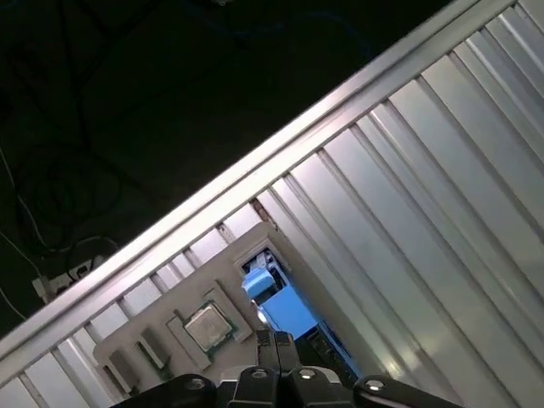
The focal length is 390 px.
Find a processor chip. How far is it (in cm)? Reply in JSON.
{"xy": [208, 325], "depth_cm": 34.4}
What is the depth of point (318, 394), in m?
0.098
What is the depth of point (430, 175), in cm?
36.6
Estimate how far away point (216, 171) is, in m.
1.205
